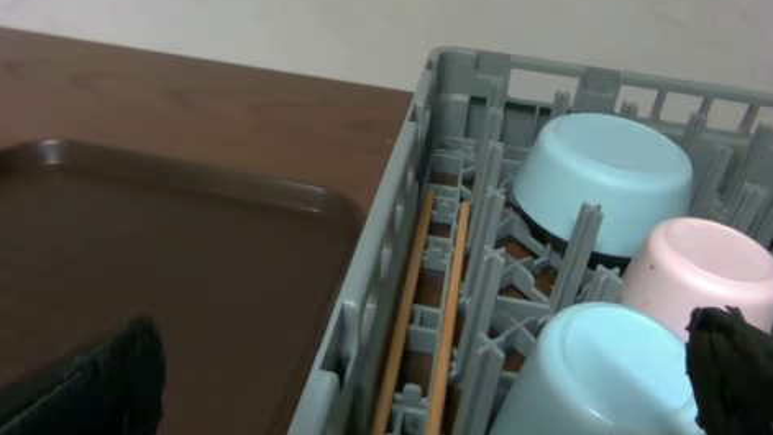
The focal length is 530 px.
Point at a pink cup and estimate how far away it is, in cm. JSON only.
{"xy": [701, 266], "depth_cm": 22.4}
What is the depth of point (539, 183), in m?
0.343
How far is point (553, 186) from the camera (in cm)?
33.2
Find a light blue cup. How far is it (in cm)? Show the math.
Location: (606, 163)
Edge pixels: (529, 154), (687, 213)
Span in the image = sqrt((687 - 529)^2 + (213 - 154)^2) = 169 px
Physical span ≈ 10.1 cm
Distance = focal length * physical span / span in the image = 530 * 10.1 / 169 = 31.7 cm
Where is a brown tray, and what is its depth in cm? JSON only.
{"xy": [74, 237], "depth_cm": 35.1}
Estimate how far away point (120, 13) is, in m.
0.641
